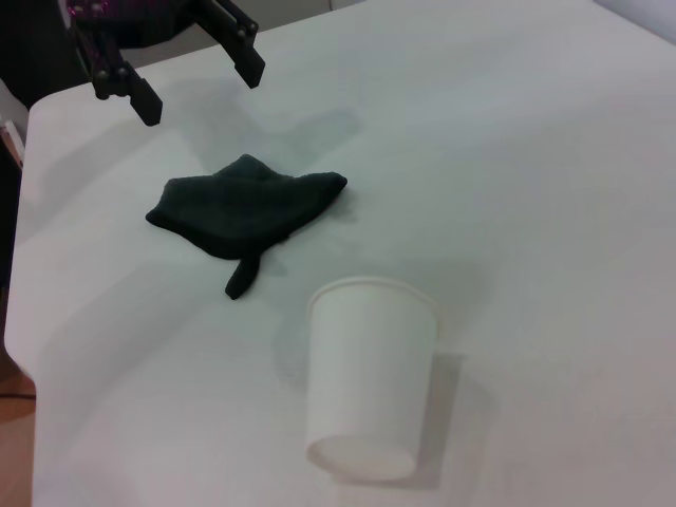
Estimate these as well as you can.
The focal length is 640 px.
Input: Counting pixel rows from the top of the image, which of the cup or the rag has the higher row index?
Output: the cup
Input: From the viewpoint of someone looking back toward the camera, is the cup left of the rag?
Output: yes
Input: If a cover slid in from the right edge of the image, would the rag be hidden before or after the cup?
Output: after
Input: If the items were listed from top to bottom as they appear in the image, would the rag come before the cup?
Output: yes
